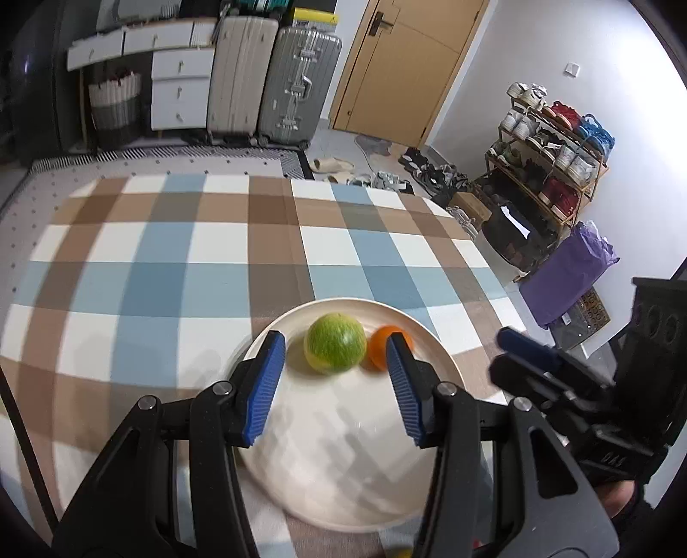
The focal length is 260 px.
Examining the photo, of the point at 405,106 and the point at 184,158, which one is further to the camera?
the point at 405,106

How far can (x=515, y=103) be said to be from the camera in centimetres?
128.9

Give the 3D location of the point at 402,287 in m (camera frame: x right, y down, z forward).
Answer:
(0.089, 0.023, 0.353)

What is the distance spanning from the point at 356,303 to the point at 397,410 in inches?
4.71

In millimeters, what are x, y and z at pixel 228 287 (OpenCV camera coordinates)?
(-118, 19, 272)

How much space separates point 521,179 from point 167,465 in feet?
6.241

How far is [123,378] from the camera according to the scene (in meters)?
0.167

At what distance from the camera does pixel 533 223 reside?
1.371 m

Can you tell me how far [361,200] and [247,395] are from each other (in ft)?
1.446

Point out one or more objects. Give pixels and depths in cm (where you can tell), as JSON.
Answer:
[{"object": "orange", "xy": [383, 347]}, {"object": "white plate", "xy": [430, 343], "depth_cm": 26.9}, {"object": "desk", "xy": [171, 265], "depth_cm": 26.5}, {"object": "green fruit", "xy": [335, 342], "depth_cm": 20.7}]

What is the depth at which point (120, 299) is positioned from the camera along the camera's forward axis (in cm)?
21.3

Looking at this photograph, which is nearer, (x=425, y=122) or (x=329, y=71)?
(x=329, y=71)

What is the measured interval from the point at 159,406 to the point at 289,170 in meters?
1.653

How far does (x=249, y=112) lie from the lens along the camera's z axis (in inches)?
58.21

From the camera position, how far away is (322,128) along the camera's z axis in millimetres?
2292

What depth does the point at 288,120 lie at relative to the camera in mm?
1597

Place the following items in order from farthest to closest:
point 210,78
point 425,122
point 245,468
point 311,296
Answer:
point 425,122
point 210,78
point 311,296
point 245,468

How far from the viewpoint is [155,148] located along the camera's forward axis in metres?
1.346
